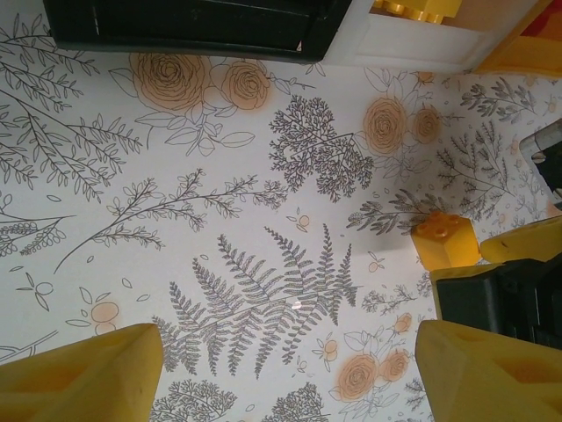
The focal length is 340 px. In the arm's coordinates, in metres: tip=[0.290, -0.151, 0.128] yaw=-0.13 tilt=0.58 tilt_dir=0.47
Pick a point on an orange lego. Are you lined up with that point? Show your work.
Orange lego: at (445, 241)
Going straight down, the gripper lands at: (192, 248)
Gap right in the image ≈ 0.173 m
Gap up in the image ≈ -0.011 m, after correcting for the viewing angle (in raw pixels, the point is above the landing spot)
Image right, in the arm's axes = (cos(yaw), sin(yaw)) = (cos(-0.13), sin(-0.13)) = (0.992, -0.130)
Image up, in the arm's axes = (-sin(yaw), cos(yaw)) = (0.130, 0.992)
Move = gap right × image right + gap up × image up = 0.173 × (0.992, -0.130) + (-0.011) × (0.130, 0.992) = (0.170, -0.033) m
Goal = tip + move = (0.290, -0.151) + (0.170, -0.033) = (0.460, -0.184) m
Length of the move = √(0.170² + (-0.033)²) = 0.173 m
Lined up (within 0.02 m)? 0.173 ≥ 0.02, so no
